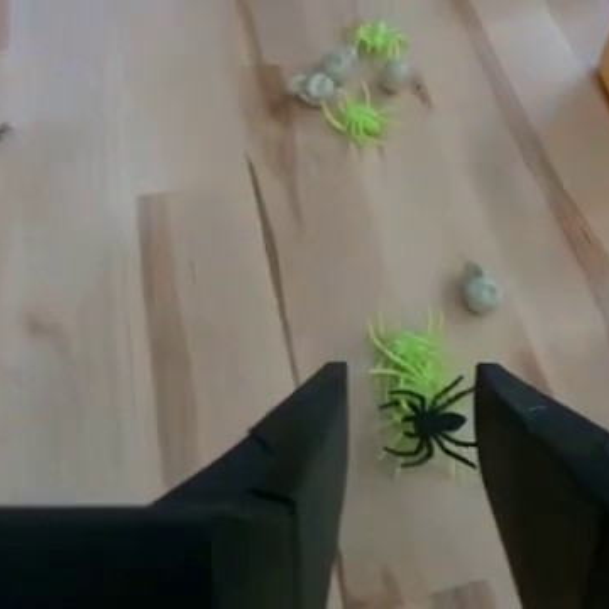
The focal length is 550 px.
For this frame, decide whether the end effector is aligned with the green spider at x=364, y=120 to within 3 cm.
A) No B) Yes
A
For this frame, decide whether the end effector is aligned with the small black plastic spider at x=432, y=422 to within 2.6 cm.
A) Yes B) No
B
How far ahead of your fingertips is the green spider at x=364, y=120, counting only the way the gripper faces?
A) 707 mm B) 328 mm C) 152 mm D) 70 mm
C
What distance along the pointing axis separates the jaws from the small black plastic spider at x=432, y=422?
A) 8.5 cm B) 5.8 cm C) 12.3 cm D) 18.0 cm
B
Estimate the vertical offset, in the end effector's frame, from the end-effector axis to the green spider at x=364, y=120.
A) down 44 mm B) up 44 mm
B
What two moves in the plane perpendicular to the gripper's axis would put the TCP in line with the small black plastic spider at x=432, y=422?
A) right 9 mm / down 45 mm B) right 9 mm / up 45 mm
A
